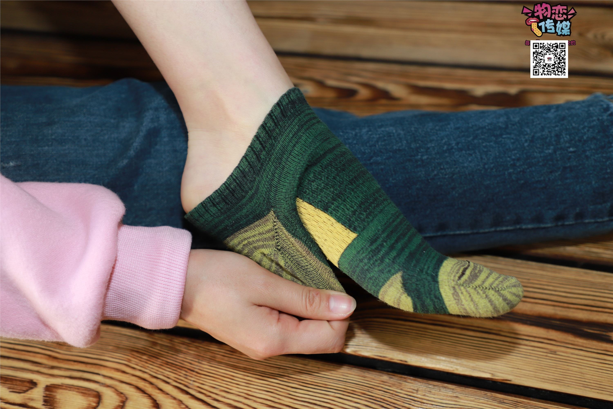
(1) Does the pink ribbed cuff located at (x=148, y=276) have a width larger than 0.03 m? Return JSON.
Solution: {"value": true}
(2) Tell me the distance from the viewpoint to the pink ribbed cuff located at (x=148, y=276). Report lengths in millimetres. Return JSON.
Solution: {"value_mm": 374}
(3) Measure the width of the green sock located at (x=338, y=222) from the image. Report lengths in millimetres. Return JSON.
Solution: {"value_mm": 83}
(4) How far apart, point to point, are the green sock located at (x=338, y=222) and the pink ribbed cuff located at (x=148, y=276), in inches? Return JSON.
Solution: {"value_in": 4.9}
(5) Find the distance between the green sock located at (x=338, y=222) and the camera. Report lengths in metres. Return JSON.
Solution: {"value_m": 0.380}
